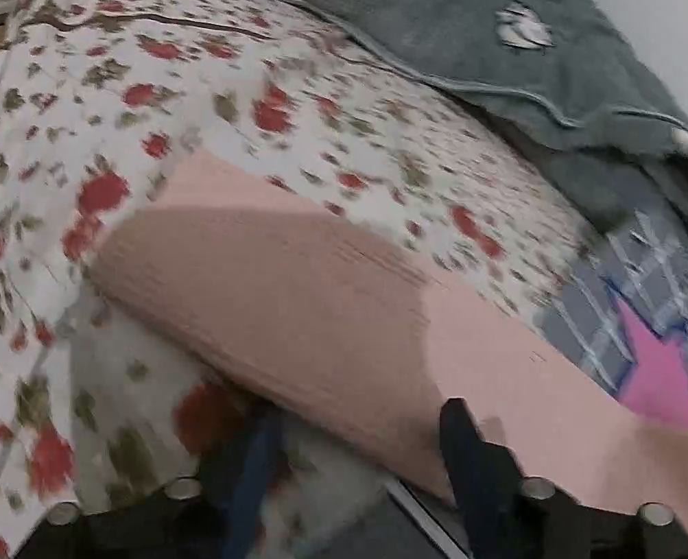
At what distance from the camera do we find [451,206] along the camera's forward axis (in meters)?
0.230

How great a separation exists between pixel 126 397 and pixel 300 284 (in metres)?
0.065

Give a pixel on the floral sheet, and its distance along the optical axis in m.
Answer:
(104,98), 0.159 m

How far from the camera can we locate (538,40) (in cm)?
34.5

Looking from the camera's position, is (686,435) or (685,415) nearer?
(686,435)

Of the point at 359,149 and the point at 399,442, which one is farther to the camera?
the point at 359,149

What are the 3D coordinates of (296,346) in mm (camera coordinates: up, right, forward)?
(-20, -14, 123)

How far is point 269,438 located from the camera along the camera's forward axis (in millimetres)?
100

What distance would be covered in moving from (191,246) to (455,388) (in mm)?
99

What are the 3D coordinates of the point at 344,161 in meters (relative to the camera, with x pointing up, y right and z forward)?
(0.058, 0.000, 0.203)

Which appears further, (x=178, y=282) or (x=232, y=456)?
(x=178, y=282)

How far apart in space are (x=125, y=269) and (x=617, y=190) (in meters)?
0.405

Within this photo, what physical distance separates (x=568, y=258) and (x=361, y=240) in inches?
7.60

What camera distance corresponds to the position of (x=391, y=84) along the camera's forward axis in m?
0.331

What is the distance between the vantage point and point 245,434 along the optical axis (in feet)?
0.313

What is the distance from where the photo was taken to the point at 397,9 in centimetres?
33.6

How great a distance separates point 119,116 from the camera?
0.156m

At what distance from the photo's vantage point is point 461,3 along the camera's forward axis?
338 mm
